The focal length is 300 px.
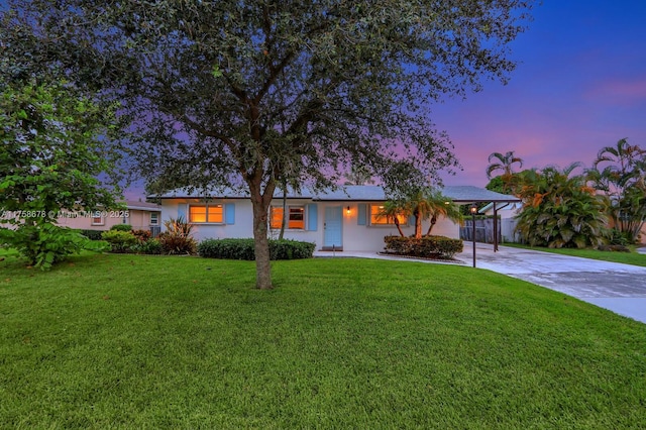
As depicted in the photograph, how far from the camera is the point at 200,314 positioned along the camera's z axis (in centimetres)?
461

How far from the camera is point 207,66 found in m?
4.37

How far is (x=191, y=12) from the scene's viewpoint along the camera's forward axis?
3377 mm

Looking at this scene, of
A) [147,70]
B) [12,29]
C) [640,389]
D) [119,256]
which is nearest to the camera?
[640,389]

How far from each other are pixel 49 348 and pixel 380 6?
5.30 m

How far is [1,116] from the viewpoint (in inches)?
244

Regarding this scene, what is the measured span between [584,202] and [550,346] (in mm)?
18228

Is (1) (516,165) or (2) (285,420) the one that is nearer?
(2) (285,420)

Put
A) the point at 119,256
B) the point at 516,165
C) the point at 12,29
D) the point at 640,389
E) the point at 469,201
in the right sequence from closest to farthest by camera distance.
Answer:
the point at 640,389, the point at 12,29, the point at 119,256, the point at 469,201, the point at 516,165

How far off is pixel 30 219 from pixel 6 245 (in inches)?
62.7

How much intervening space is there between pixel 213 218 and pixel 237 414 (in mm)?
13206

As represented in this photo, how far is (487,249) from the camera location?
1574cm

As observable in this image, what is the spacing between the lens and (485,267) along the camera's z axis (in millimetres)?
9914

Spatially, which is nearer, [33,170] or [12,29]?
[12,29]

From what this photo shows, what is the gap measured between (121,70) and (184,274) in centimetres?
488

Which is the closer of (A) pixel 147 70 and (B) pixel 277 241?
(A) pixel 147 70

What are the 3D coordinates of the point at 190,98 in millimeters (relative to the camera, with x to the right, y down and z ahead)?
(-2019, -1774, 4625)

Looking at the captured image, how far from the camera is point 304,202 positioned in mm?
14414

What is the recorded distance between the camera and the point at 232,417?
90.6 inches

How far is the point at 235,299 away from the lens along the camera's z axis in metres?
5.36

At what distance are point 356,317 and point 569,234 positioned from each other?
59.5 ft

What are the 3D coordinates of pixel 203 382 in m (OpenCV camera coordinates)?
(-1.09, 1.53, 2.78)

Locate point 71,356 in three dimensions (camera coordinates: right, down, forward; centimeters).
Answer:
(-264, 149, 319)
